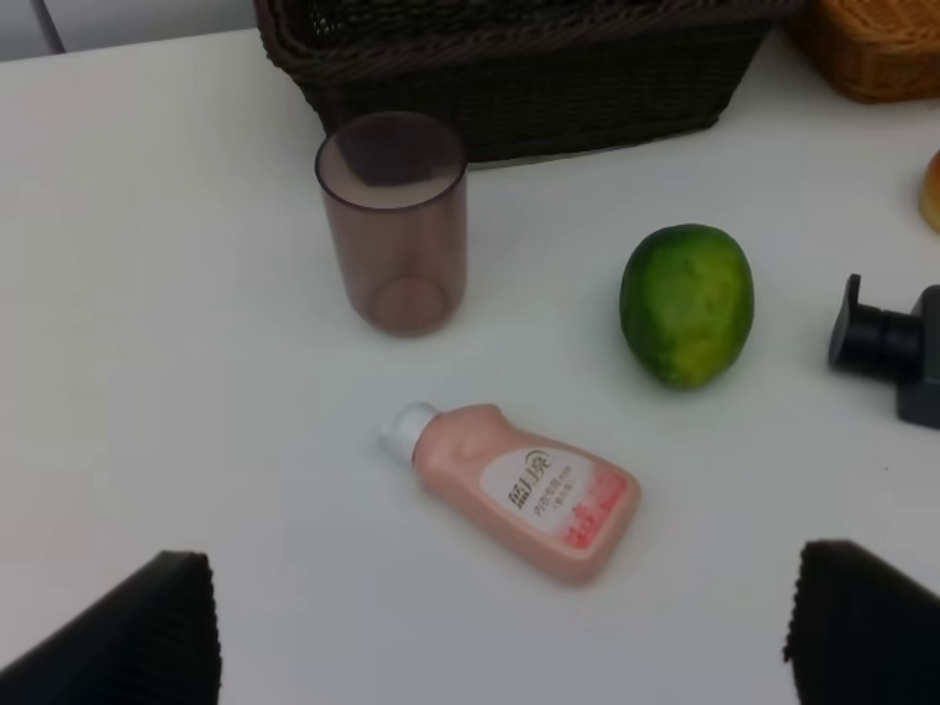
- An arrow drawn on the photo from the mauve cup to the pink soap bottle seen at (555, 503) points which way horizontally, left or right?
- right
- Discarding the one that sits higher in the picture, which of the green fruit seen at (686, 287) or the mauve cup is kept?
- the green fruit
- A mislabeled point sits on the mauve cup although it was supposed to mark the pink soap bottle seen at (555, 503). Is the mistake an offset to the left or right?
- left
